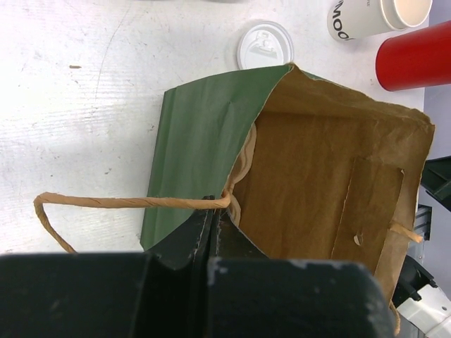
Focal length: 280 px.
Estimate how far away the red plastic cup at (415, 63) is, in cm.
50.8
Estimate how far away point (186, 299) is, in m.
0.053
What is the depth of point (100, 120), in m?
0.345
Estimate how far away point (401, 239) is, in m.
0.186
